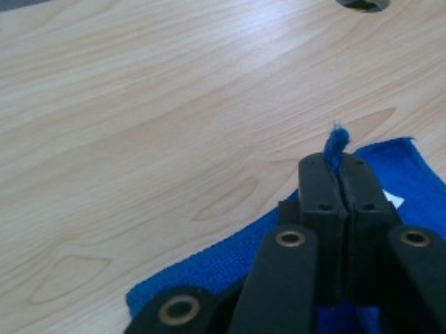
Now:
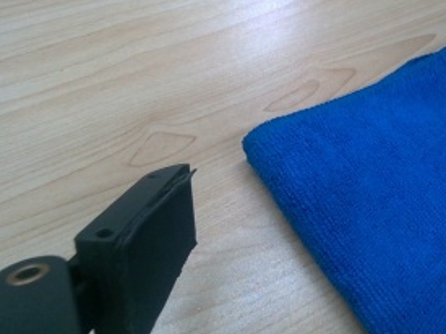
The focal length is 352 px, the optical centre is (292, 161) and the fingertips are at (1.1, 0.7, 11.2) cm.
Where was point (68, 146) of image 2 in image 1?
out of view
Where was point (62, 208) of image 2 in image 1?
out of view
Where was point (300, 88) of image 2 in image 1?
[237, 188]
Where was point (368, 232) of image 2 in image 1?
out of view
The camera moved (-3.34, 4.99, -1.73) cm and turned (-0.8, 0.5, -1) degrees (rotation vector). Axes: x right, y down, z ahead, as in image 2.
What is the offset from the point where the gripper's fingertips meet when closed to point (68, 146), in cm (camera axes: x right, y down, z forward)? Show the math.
Same point in image 1: out of view, so can't triangulate
Depth by eye: about 15.4 cm
Right of the camera = (x - centre x) * depth / focal length = (68 - 292) * 15.4 / 352 = -9.8 cm
Down from the camera = (y - centre y) * depth / focal length = (146 - 161) * 15.4 / 352 = -0.7 cm
Offset = (right, down, depth) - fingertips = (-9.8, -0.7, 15.4) - (1.1, 0.7, 11.2) = (-10.9, -1.4, 4.2) cm
Between the fingers? no
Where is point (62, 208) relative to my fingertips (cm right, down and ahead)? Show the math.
Same point in image 1: out of view, so can't triangulate
Depth by eye: about 13.9 cm
Right of the camera = (x - centre x) * depth / focal length = (62 - 292) * 13.9 / 352 = -9.1 cm
Down from the camera = (y - centre y) * depth / focal length = (208 - 161) * 13.9 / 352 = 1.9 cm
Offset = (right, down, depth) - fingertips = (-9.1, 1.9, 13.9) - (1.1, 0.7, 11.2) = (-10.2, 1.2, 2.7) cm
Between the fingers? no
